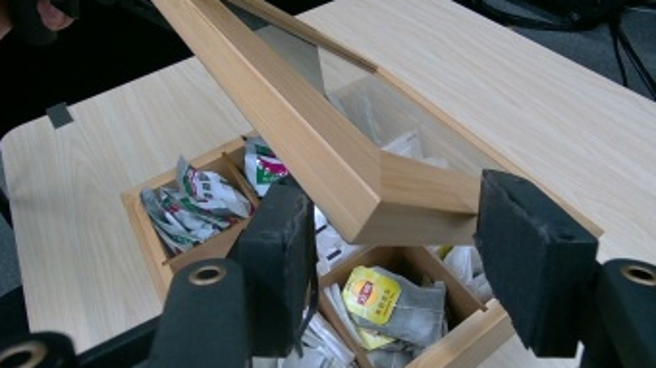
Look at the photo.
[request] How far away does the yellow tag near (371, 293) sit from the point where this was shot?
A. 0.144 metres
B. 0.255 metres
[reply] B
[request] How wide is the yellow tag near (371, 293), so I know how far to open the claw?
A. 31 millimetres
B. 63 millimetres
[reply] A
